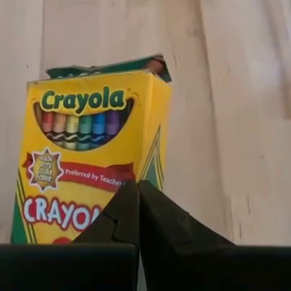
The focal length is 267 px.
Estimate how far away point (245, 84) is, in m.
0.23
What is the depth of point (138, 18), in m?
0.22
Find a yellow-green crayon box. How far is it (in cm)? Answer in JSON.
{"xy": [89, 156], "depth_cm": 12.3}
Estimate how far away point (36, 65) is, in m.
0.19
